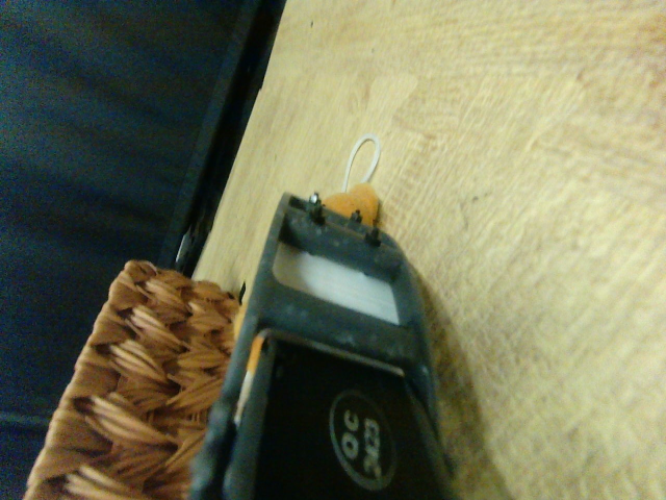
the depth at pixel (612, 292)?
Approx. 5.4 centimetres

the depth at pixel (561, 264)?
Approx. 6.2 centimetres

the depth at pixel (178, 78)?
Approx. 42.5 centimetres

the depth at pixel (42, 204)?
Approx. 40.9 centimetres

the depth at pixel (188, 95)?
Approx. 43.3 centimetres

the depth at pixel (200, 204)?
Approx. 47.4 centimetres

